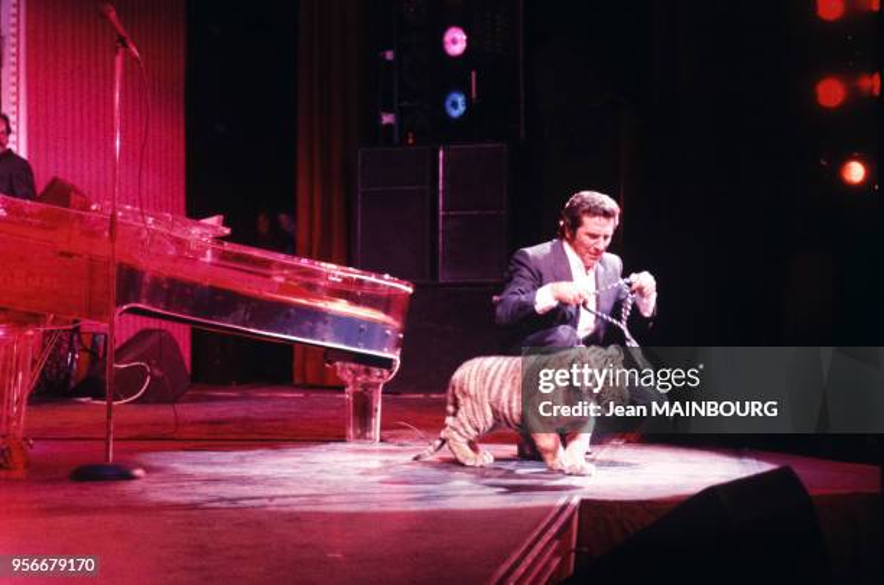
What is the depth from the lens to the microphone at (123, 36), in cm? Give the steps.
Edges: (104, 3), (137, 62)
Physical size across the view ≈ 23.6 cm
Size in pixels = √((137 − 104)² + (62 − 3)²) = 68 px
Focal length ≈ 1080 px
Depth = focal length × physical size / size in pixels = 1080 × 23.6 / 68 = 374.8 cm
